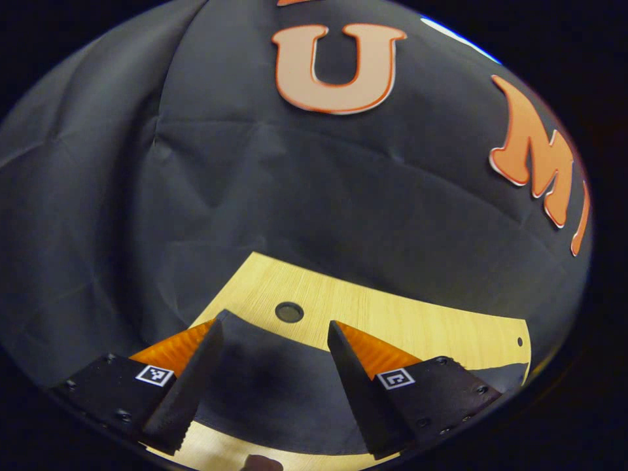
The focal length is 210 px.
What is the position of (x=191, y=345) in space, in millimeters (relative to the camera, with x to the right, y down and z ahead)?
(-69, 75, 91)

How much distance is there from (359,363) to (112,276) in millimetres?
653

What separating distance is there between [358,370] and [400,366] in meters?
0.023

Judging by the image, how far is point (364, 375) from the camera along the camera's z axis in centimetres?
7.7

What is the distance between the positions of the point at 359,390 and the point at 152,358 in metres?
0.106

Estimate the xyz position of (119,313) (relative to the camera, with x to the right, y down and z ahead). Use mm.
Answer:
(-598, 286, 397)

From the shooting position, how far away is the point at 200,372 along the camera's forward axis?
0.074 metres

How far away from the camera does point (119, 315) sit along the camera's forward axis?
15.60 inches

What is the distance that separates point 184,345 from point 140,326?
76.8 centimetres

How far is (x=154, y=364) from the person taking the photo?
61 millimetres

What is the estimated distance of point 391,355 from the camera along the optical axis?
95 millimetres

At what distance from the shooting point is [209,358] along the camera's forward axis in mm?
93

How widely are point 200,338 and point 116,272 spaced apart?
1.860 ft

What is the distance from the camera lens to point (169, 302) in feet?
1.932

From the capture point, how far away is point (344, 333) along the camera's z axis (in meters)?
0.128

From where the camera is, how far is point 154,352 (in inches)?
2.80

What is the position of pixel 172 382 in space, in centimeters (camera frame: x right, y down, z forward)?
(-5.6, 7.3, 5.2)
